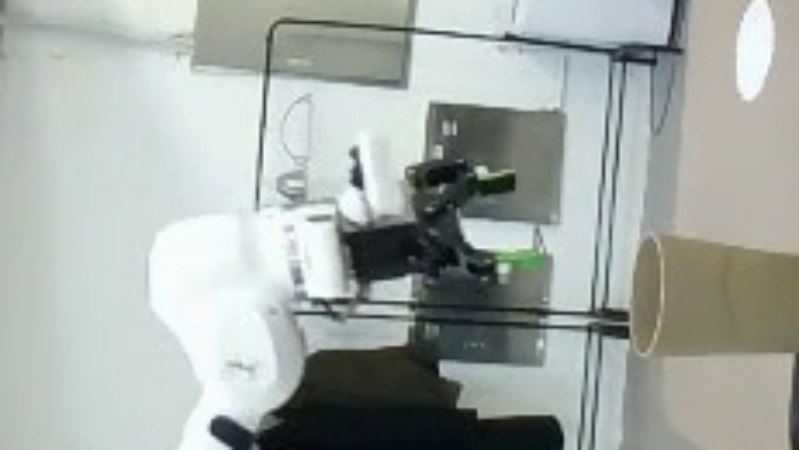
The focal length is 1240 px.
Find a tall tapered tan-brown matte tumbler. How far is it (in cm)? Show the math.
Location: (707, 302)
Edges: (750, 250), (750, 351)
Size in the image = 351 - 250 = 101 px
Real size ~ 6.9 cm
Depth = focal length * real size / size in the image = 1240 * 6.9 / 101 = 84.7 cm
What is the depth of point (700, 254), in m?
0.831
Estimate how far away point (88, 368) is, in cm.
460.1
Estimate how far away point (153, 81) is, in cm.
453.6
